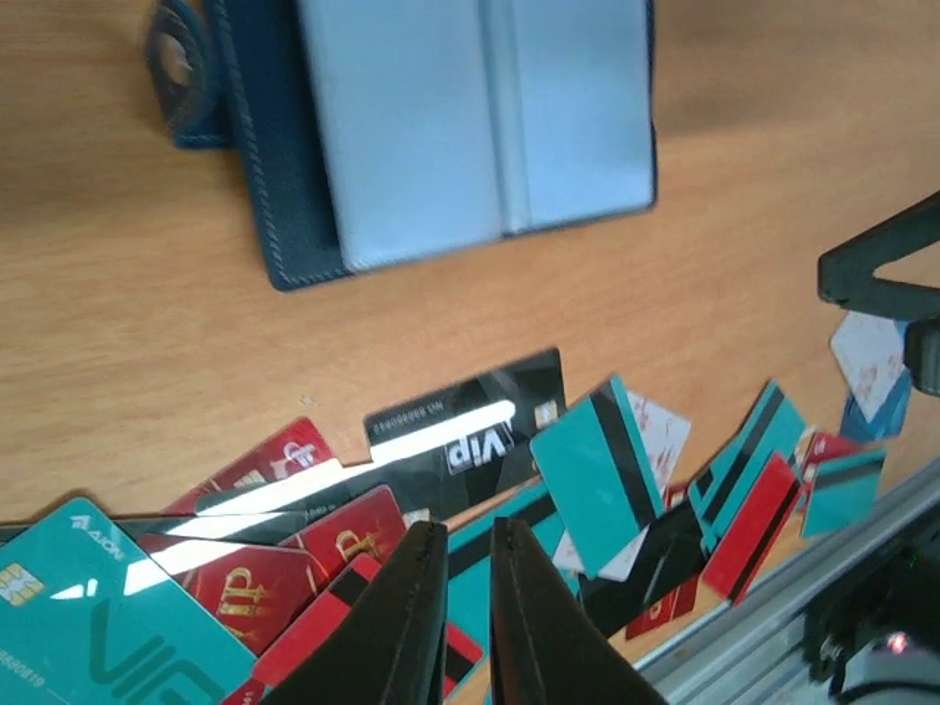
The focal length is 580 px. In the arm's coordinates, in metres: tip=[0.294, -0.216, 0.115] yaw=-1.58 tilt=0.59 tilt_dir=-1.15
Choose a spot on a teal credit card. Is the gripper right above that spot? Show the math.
Teal credit card: pixel (99, 627)
Where the gripper would land: (299, 391)
Error right in the picture ≈ -0.061 m
Error up in the picture ≈ -0.064 m
Picture right, in the arm's axes = (cos(yaw), sin(yaw)) = (cos(-1.58), sin(-1.58)) = (-0.009, -1.000)
Picture up, in the arm's axes = (-sin(yaw), cos(yaw)) = (1.000, -0.009)
Move = error right × picture right + error up × picture up = -0.061 × (-0.009, -1.000) + (-0.064) × (1.000, -0.009) = (-0.063, 0.062) m
Goal = tip + move = (0.294, -0.216) + (-0.063, 0.062) = (0.231, -0.154) m
Distance to move = √((-0.063)² + 0.062²) = 0.088 m
Lined up (within 0.02 m)? 0.088 ≥ 0.02, so no
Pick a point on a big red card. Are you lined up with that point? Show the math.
Big red card: pixel (367, 525)
Where the gripper would land: (299, 391)
Error right in the picture ≈ 0.021 m
Error up in the picture ≈ -0.053 m
Picture right, in the arm's axes = (cos(yaw), sin(yaw)) = (cos(-1.58), sin(-1.58)) = (-0.009, -1.000)
Picture up, in the arm's axes = (-sin(yaw), cos(yaw)) = (1.000, -0.009)
Move = error right × picture right + error up × picture up = 0.021 × (-0.009, -1.000) + (-0.053) × (1.000, -0.009) = (-0.053, -0.021) m
Goal = tip + move = (0.294, -0.216) + (-0.053, -0.021) = (0.241, -0.237) m
Distance to move = √((-0.053)² + (-0.021)²) = 0.057 m
Lined up (within 0.02 m)? 0.057 ≥ 0.02, so no
